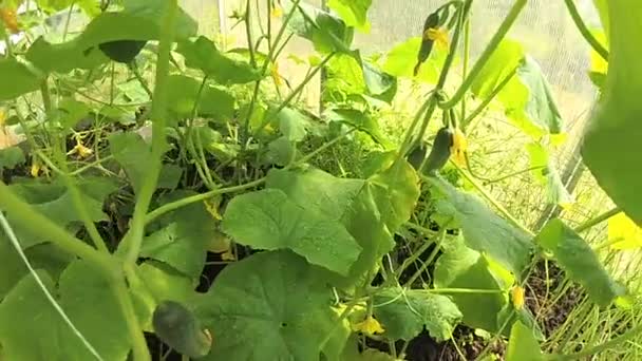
Input: how far is the large green leaf at [356, 207] from the green cucumber at [181, 329] in real life
Output: 0.46 meters
Input: i need the depth for the large green leaf at [356, 207]
Output: 2.10 meters
Input: Estimate how far from the lens the green cucumber at [181, 329] is.
Output: 1.71 meters
Input: Between the spot at pixel [193, 235] and the spot at pixel [314, 184], what's the distance?
Output: 0.18 meters
Input: How far off is the spot at pixel [304, 182] from the spot at pixel [510, 246]?
Output: 0.30 meters
Input: Find the depth of the spot at pixel [304, 182].
Output: 2.17 meters
Input: How far away does the spot at pixel [510, 246] sit from the point where this was shot?
Output: 2.06 meters
Input: What's the camera's distance to the spot at pixel [314, 184]?
Output: 2.17 meters
